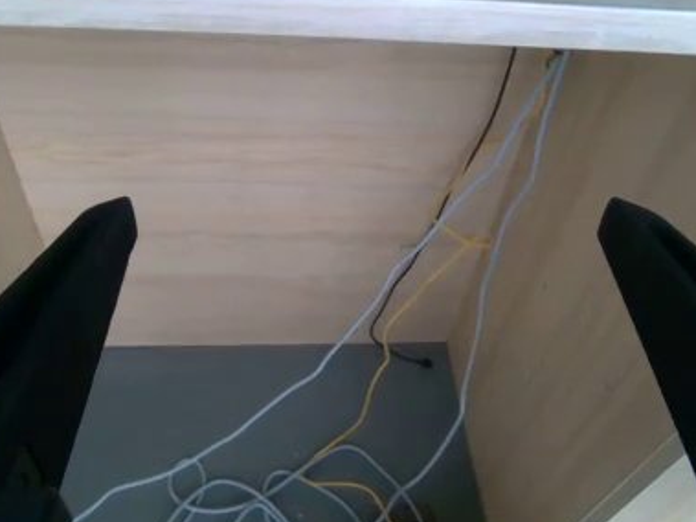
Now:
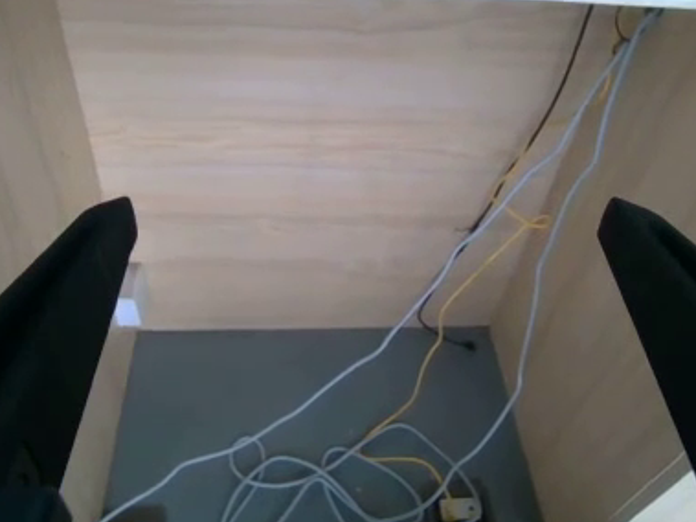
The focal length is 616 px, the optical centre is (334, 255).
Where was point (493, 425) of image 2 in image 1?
[439, 447]
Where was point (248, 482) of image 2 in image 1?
[186, 507]
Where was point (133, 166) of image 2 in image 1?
[60, 181]
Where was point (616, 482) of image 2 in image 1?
[553, 513]
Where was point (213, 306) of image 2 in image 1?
[156, 322]
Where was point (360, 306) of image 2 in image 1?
[309, 322]
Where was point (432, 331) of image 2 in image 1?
[382, 348]
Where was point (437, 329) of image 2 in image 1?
[385, 346]
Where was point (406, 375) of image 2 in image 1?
[356, 394]
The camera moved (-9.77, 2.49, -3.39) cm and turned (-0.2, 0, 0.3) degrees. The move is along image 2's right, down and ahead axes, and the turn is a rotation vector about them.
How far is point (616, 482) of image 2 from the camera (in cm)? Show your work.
Match in image 1: (553, 513)
Lens distortion: small
Corrected for the turn = (553, 513) rotated by (0.2, 0, -0.3) degrees = (554, 509)
Parallax in x = 554 - 616 = -62 px
Pixels from centre = 554 - 334 = 220 px
Depth = (focal length × move right - pixels from centre × move ahead) / parallax = (616 × (-9.77) - 220 × (-3.39)) / (-62) = (-6018.32 - (-745.8)) / (-62) = -5272.52 / (-62) = 85.0 cm
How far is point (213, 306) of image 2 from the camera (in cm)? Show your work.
Match in image 1: (156, 322)
Lens distortion: small
Corrected for the turn = (156, 322) rotated by (0.2, 0, -0.3) degrees = (156, 321)
Parallax in x = 156 - 213 = -57 px
Pixels from centre = 156 - 334 = -178 px
Depth = (focal length × move right - pixels from centre × move ahead) / parallax = (616 × (-9.77) - (-178) × (-3.39)) / (-57) = (-6018.32 - 603.42) / (-57) = -6621.74 / (-57) = 116.2 cm
